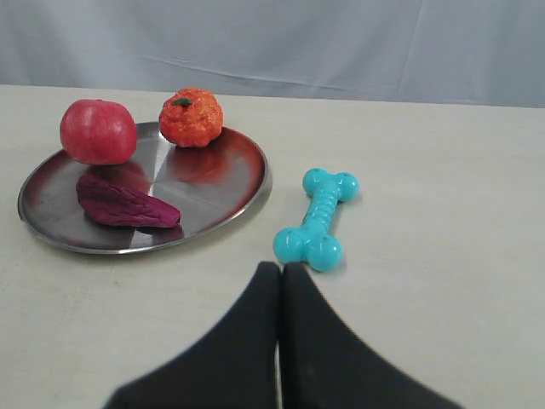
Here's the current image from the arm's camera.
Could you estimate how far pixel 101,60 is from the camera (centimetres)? 114 cm
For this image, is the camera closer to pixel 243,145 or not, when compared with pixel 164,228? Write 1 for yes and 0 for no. 0
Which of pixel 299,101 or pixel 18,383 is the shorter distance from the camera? pixel 18,383
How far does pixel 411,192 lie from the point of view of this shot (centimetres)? 46 cm
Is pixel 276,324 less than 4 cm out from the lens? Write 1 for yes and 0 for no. 0
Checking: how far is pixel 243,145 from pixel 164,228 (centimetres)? 16 cm
